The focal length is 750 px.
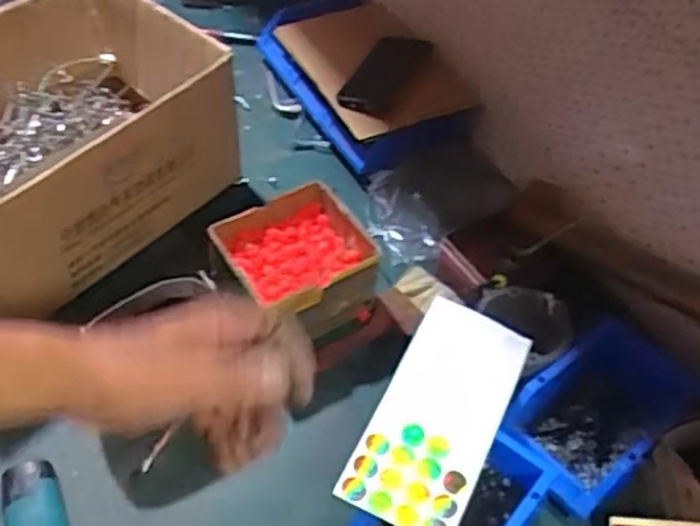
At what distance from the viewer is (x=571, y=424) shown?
2.586 feet

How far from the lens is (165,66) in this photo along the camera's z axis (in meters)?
0.994

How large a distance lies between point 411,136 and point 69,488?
58.6 cm

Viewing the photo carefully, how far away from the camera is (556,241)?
867 mm

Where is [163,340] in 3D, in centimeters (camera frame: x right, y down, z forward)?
(-10.8, 4.5, 42.6)

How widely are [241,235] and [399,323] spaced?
201 millimetres

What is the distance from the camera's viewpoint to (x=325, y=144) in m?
1.057

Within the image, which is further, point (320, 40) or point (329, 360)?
point (320, 40)

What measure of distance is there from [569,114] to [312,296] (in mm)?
378

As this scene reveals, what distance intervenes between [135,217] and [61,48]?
0.945ft

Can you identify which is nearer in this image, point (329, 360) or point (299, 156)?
point (329, 360)

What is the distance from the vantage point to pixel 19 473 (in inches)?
26.40

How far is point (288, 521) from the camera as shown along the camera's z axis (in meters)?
0.698

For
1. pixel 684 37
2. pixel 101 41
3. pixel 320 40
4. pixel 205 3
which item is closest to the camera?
pixel 684 37

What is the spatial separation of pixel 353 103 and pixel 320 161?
10.8cm

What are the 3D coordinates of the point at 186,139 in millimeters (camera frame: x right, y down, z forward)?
(-195, -148, 881)

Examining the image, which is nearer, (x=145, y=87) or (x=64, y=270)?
(x=64, y=270)

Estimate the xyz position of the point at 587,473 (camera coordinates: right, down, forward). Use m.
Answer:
(0.233, 0.208, 0.762)

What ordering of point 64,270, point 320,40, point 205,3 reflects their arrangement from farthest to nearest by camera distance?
point 205,3, point 320,40, point 64,270

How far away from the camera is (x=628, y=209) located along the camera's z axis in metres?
0.847

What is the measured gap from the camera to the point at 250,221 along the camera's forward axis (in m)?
0.838

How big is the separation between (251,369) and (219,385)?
2.0cm

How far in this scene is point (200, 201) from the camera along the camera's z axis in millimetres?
968
